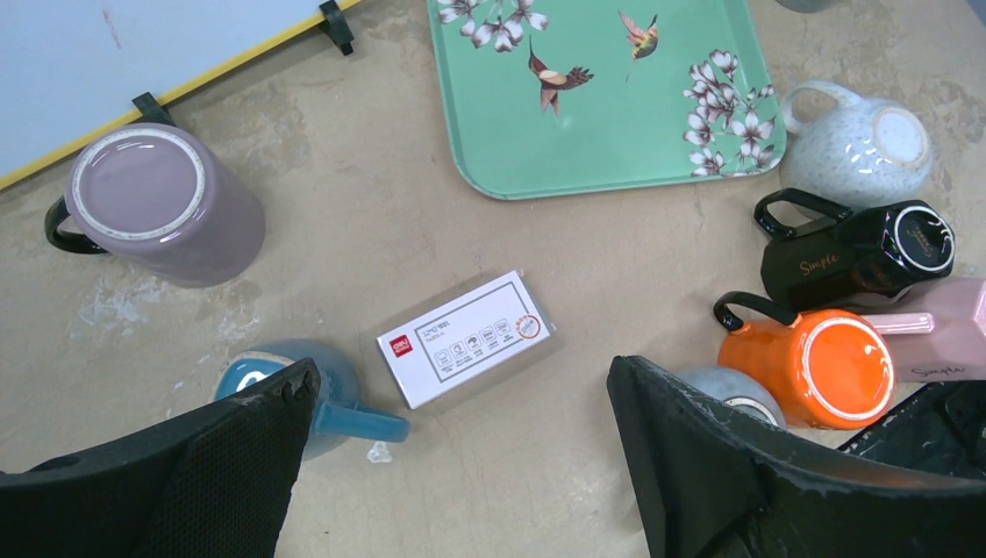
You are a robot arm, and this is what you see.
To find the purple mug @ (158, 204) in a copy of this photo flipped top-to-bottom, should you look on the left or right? left
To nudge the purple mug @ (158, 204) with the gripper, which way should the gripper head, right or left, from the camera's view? left
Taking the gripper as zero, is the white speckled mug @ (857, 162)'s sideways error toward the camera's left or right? right
